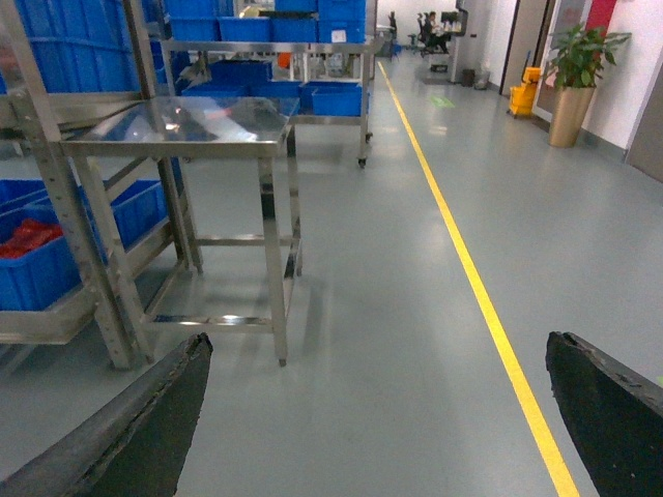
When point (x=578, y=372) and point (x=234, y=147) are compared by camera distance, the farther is point (x=234, y=147).
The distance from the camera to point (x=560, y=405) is 4 inches.
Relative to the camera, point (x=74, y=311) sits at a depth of 46 inches.
